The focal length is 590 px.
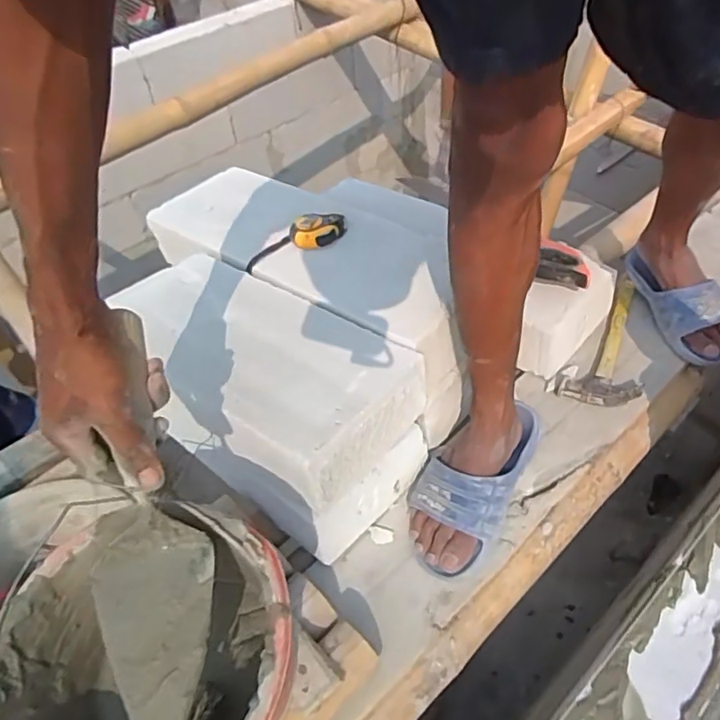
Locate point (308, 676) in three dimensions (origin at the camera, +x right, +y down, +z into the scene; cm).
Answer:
(-4.7, 30.4, 55.8)

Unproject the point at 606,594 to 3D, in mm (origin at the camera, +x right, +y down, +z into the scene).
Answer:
(929, 879, 2075)

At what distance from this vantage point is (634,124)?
1.438 metres

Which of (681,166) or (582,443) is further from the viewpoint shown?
(582,443)

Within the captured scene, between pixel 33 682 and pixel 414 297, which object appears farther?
pixel 414 297

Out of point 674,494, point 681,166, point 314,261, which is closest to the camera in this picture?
point 681,166

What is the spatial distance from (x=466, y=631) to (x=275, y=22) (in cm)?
206.2

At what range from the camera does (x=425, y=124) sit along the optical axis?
264.9cm

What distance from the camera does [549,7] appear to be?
39.5cm

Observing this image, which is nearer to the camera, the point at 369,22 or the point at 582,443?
the point at 582,443

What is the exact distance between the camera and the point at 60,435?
0.440m

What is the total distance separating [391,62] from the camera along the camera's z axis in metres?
2.479

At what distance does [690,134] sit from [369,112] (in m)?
2.066

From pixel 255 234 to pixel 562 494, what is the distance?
1.921ft

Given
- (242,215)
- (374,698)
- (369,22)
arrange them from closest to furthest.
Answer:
(374,698) → (242,215) → (369,22)

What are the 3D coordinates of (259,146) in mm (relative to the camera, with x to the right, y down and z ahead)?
(-359, -788, 2273)

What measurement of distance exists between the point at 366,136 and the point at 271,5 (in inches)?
24.78

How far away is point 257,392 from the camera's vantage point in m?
0.671

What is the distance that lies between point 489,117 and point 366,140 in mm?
2304

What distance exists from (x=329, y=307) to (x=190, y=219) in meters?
0.355

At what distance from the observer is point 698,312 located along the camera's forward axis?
2.729 feet

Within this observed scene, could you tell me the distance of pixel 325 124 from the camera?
2.390m

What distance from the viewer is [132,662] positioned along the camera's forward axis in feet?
1.444
